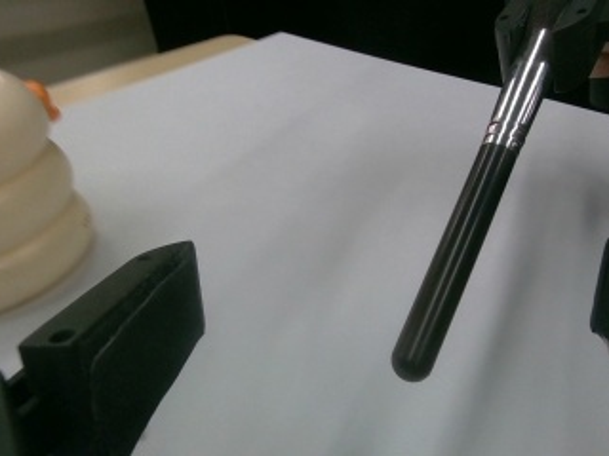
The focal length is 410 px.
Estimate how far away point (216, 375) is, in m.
0.192
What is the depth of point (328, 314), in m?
0.225
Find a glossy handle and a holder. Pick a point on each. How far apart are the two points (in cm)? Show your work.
Glossy handle: at (467, 223), depth ≈ 12.2 cm
Holder: at (0, 190), depth ≈ 18.4 cm
Gap across the image ≈ 19.3 cm
Depth gap = 18.4 - 12.2 = 6.2 cm
Distance = sqrt(gap across the image^2 + depth gap^2) = sqrt(19.3^2 + 6.2^2) = 20.3 cm
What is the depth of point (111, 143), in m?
0.342
